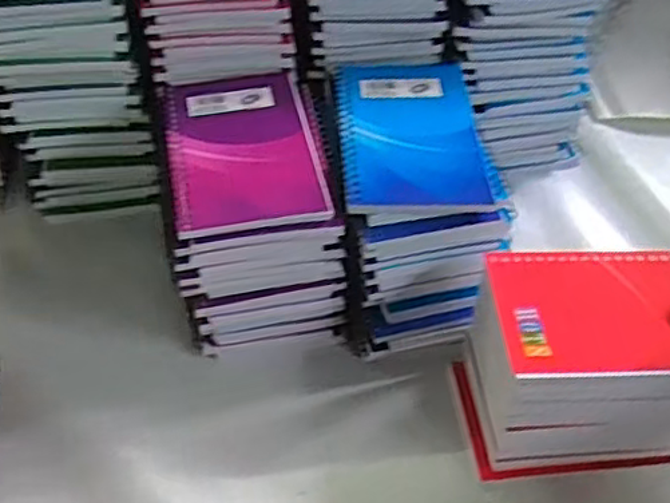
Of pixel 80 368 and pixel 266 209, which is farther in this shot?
pixel 80 368

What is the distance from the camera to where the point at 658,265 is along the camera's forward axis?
0.413 metres

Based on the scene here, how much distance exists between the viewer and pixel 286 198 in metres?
0.410

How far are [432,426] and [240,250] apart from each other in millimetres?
151

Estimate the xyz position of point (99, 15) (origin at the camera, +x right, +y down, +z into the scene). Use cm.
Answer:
(-14.1, -14.1, 45.8)

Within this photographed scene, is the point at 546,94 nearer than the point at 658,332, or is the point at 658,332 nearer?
the point at 658,332

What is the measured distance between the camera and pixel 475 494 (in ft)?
1.356

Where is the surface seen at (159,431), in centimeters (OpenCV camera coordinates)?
(-10.0, 10.2, 43.6)

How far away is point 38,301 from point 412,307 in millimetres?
242

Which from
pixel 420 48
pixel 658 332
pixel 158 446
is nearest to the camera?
pixel 658 332

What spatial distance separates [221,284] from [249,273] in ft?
0.055

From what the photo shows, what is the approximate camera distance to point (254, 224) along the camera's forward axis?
15.87 inches

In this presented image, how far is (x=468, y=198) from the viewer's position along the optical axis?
41.8 centimetres

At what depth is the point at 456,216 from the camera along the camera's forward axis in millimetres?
423

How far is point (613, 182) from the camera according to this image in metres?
0.607

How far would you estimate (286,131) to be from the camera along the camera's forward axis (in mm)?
453

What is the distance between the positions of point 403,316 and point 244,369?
0.338 feet

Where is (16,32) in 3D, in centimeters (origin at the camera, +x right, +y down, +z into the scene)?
(-19.0, -13.0, 45.8)

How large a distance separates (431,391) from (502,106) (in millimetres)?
220

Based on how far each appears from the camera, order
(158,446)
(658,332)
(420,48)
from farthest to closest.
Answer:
(420,48) → (158,446) → (658,332)

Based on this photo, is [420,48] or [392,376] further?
[420,48]

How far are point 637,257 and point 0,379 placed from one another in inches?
14.57

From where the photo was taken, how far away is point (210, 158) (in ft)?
1.419
